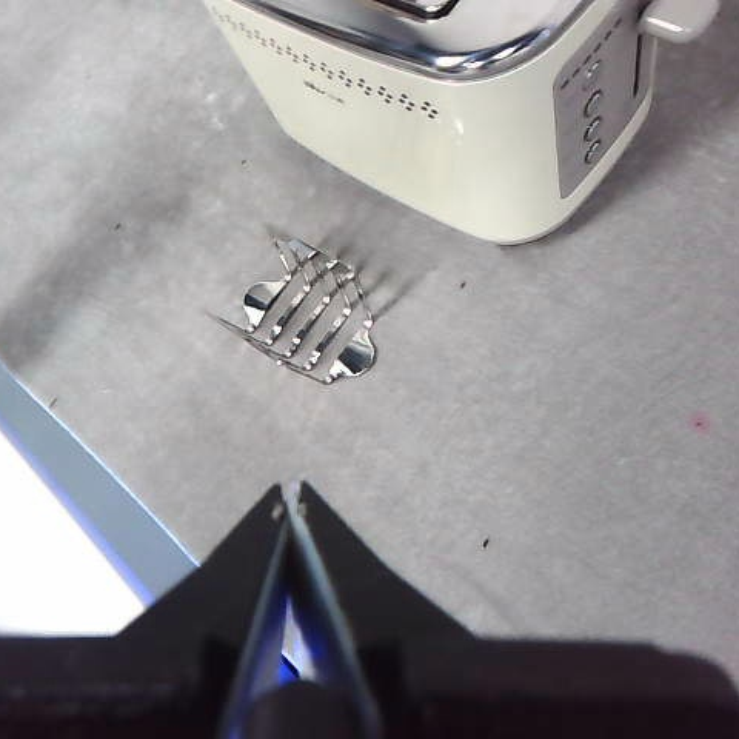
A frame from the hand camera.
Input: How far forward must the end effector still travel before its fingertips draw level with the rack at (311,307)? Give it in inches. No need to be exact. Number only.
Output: 14
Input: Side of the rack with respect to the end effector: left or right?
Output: right
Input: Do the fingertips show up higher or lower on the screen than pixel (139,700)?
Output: higher
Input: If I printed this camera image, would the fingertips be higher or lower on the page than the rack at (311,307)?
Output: lower
